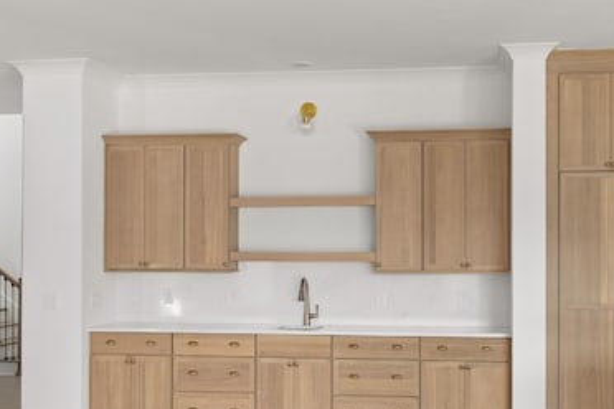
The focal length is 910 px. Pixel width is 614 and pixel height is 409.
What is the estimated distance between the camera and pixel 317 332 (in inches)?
251

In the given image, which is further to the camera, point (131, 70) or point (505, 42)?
point (131, 70)

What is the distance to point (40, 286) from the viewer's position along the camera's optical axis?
6699mm

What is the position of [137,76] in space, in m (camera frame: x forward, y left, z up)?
(7.26, 1.32, 1.00)

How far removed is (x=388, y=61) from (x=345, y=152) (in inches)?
31.4

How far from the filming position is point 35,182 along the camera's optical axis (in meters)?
6.74

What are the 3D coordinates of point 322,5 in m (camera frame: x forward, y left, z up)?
(5.15, -0.09, 1.11)

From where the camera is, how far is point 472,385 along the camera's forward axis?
6094 mm

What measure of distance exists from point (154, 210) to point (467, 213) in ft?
7.68

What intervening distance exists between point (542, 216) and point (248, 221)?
7.58 feet

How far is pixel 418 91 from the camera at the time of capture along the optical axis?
6898mm

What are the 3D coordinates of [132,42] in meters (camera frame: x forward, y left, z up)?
(6.08, 1.13, 1.06)

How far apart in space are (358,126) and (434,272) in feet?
4.23

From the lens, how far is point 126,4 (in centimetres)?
517

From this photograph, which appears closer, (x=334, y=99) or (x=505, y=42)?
(x=505, y=42)

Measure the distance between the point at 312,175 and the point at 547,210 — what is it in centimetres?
187

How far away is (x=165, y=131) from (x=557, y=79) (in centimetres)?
305

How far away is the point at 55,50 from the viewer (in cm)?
633

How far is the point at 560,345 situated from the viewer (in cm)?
598

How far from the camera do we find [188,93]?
728 centimetres
